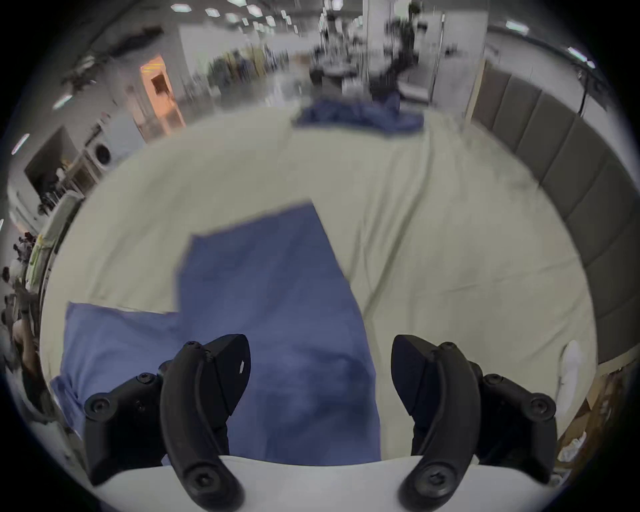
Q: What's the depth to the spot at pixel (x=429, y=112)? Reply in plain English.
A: It's about 447 millimetres away.
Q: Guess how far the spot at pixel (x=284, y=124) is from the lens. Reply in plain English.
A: Roughly 350 millimetres.
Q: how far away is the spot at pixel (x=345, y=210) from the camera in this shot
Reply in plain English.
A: Roughly 216 millimetres from the viewpoint.
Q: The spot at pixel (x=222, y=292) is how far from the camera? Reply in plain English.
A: Somewhere near 167 millimetres.
